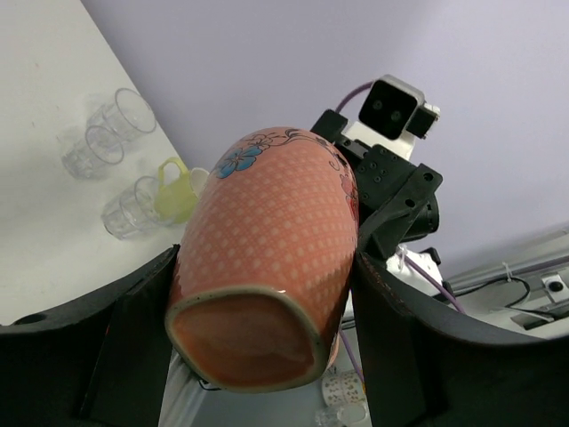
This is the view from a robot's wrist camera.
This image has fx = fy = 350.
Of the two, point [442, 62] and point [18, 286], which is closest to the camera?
point [18, 286]
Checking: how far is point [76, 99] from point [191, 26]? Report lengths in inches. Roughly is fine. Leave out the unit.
11
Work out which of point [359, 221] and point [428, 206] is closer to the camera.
point [359, 221]
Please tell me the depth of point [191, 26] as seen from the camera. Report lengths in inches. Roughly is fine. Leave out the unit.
28
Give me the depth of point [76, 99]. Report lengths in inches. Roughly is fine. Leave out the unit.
23
